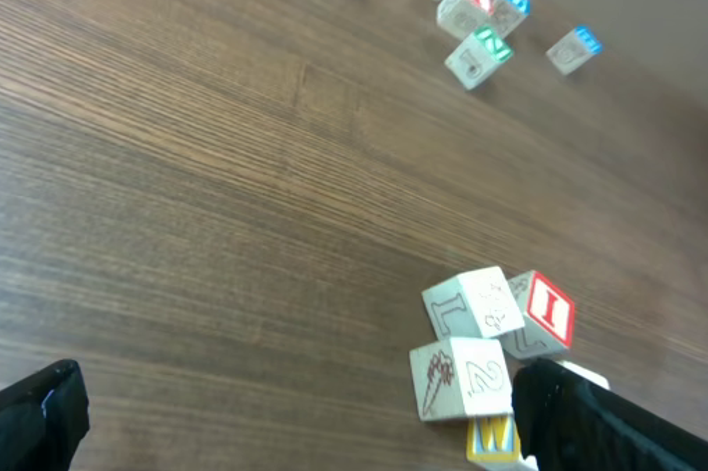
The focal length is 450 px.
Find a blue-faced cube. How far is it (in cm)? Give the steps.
Pixel: (577, 47)
Edge pixels: (564, 36), (583, 63)
Apparent size = sqrt((583 - 564)^2 + (63 - 36)^2) = 33 px
Actual size ≈ 3.2 cm
Depth = focal length * actual size / apparent size = 450 * 3.2 / 33 = 43.6 cm
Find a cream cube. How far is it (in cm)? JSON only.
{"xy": [547, 306], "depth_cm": 21.9}
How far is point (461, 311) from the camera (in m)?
0.204
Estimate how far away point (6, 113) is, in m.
0.171
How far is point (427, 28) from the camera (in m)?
0.347
